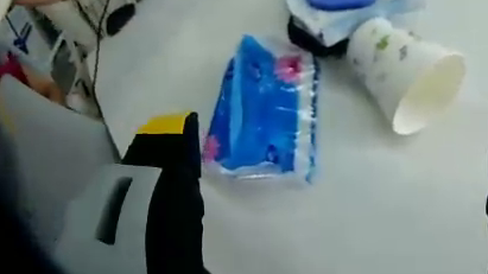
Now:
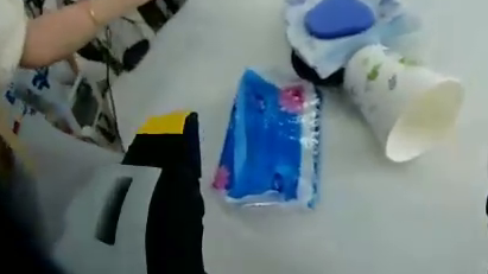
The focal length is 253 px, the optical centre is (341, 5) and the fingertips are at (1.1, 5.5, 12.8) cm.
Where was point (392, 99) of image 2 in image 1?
[403, 69]
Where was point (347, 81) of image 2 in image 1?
[350, 51]
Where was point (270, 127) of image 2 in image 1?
[265, 96]
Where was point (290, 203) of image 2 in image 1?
[286, 175]
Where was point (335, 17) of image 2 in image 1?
out of view
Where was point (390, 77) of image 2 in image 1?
[400, 47]
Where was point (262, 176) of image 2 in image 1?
[257, 146]
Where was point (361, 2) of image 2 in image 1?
out of view
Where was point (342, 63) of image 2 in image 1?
[347, 34]
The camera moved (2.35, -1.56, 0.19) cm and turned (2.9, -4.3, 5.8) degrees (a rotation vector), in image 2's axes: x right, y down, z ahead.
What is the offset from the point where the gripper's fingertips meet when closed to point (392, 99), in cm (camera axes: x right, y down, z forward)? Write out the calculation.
Match in image 1: (403, 69)
Lens distortion: small
Corrected for the turn = (403, 69) rotated by (-2.9, 4.3, -5.8) degrees = (432, 77)
Parallax in x = 432 - 392 = 40 px
Pixels from centre = 432 - 341 = 91 px
Depth = (focal length * move right - pixels from centre * move ahead) / parallax = (253 * 2.35 - 91 * 0.19) / 40 = (594.55 - 17.29) / 40 = 577.26 / 40 = 14.4 cm
Right of the camera ~ 3.1 cm
Down from the camera ~ 5.7 cm
Offset = (right, down, depth) - fingertips = (3.1, 5.7, 14.4) - (1.1, 5.5, 12.8) = (2.0, 0.2, 1.6) cm
Would closing now pinch that exact spot? no
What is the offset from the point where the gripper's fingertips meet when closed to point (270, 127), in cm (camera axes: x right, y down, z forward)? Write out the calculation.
Match in image 1: (265, 96)
Lens distortion: too large to triangulate
Depth by eye ~ 21.2 cm
Right of the camera ~ -6.8 cm
Down from the camera ~ 11.5 cm
Offset = (right, down, depth) - fingertips = (-6.8, 11.5, 21.2) - (1.1, 5.5, 12.8) = (-7.9, 6.0, 8.4) cm
Would closing now pinch that exact spot? no
